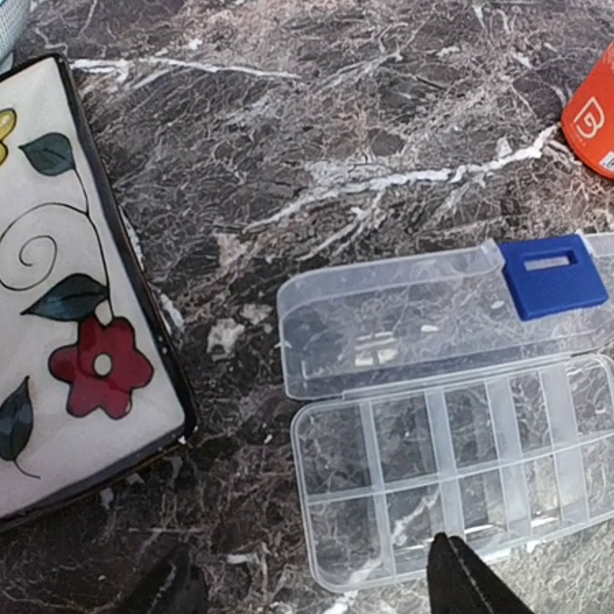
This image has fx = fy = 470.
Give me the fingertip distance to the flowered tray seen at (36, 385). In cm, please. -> about 12.7 cm
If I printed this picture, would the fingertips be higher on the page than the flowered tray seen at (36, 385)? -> no
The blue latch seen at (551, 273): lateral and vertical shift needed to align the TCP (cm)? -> right 5.4 cm and up 5.6 cm
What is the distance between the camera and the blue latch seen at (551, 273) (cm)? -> about 9.8 cm
